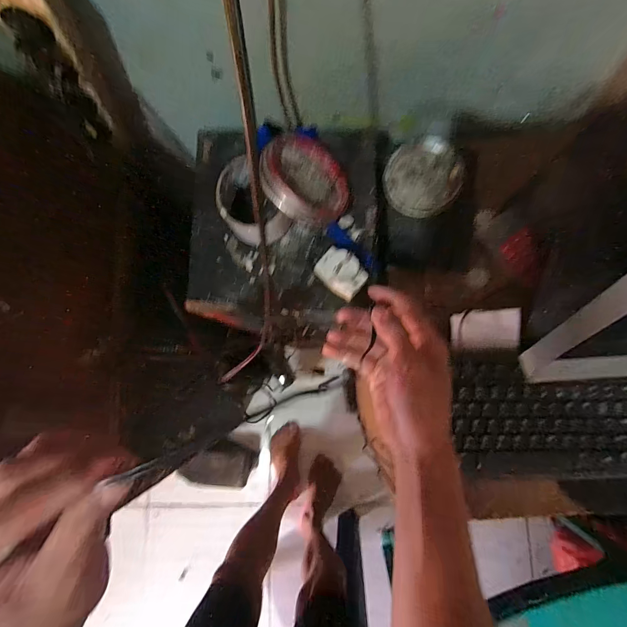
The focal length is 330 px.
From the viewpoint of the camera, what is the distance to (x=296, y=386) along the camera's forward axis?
1057 millimetres

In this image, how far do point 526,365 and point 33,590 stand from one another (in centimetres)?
37.7

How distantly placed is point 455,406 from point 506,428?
63 millimetres

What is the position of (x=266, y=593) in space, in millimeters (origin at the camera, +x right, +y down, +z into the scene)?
(-139, 829, 967)

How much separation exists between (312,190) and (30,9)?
0.282 meters

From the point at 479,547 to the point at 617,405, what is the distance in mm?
897

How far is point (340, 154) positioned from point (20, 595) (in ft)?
1.424

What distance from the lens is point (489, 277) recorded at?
416 mm

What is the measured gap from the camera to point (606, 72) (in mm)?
356

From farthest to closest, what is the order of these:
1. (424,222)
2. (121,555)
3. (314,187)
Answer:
(121,555) > (424,222) > (314,187)

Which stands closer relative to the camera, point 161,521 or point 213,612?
point 213,612

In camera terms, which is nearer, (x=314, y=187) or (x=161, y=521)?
(x=314, y=187)

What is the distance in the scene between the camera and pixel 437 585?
24.7 centimetres

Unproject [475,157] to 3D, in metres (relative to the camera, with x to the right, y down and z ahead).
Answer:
(0.214, -0.205, 0.430)

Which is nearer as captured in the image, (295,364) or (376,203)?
(376,203)

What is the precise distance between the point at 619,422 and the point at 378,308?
1.132ft

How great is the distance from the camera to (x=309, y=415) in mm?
1061

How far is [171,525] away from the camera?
1021mm

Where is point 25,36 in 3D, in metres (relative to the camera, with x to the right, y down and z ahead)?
(-0.266, -0.256, 0.302)

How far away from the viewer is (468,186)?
433 millimetres

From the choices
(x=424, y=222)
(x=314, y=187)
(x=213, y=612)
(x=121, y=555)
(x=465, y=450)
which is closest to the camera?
(x=314, y=187)

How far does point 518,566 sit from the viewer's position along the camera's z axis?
947mm

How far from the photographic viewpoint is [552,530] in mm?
890
